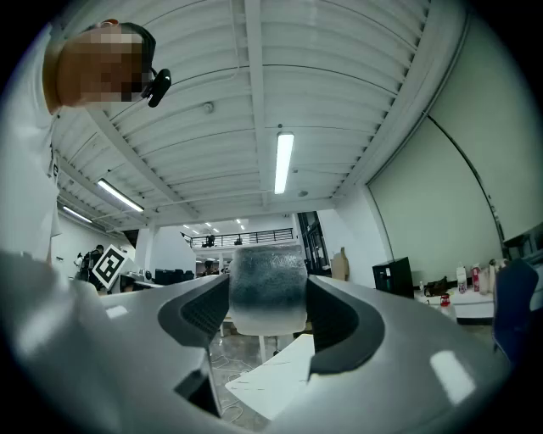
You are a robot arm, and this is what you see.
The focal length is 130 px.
I need the actual distance from point 350,218 to point 222,231, not the on-screen one. In centimetres, please.

approximately 483 centimeters

In terms of depth, which comes first from the camera: point 222,231 or point 193,136?

point 193,136

Pick the nearer of point 193,180 and point 271,116.

point 271,116

Measure point 329,123 to point 193,136, straight line. In centimetres, please.

approximately 192 centimeters

How far would I have to move to get from point 273,108 to point 193,180 in a straight line, in centimetres?

approximately 194 centimeters

whats closer to the camera point 273,108 or point 350,218

point 273,108

Is the gap between the camera and point 329,123 smaller than 300 centimeters?

yep

